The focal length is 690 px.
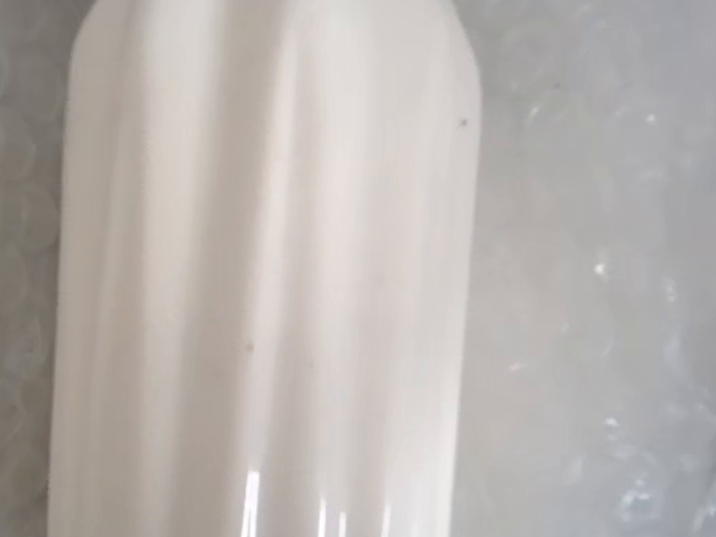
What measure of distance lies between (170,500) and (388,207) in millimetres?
39

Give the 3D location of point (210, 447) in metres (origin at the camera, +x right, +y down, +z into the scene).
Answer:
(-0.016, 0.018, 0.070)

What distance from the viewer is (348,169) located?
78 millimetres

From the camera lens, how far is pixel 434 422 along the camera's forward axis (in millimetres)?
85

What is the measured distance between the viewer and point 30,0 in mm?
105

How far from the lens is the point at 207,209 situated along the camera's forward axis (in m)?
0.074

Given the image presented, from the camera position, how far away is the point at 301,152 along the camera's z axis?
0.076 meters

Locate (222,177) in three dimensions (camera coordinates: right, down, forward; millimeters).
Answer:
(-15, -9, 74)

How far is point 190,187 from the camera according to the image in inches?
2.90

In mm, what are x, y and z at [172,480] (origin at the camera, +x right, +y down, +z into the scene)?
(-20, 21, 69)

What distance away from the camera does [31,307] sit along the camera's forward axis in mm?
103

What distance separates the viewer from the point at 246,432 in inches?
2.78

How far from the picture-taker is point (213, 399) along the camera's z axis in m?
0.071
